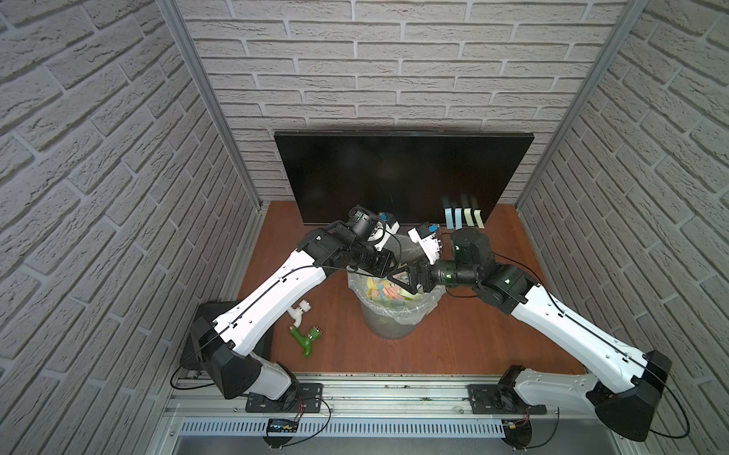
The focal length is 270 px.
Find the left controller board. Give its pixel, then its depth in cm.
(273, 425), 73.4 cm
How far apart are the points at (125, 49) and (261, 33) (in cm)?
32.2
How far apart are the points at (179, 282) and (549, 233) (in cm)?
126.6
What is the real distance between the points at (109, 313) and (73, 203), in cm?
23.2
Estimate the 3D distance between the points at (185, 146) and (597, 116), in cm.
122.4
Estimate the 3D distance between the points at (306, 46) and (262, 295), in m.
0.720
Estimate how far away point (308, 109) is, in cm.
93.0
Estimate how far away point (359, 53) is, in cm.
80.0
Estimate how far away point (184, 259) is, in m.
0.795
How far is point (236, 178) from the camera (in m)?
1.097
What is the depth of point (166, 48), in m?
0.720
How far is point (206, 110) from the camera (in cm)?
89.6
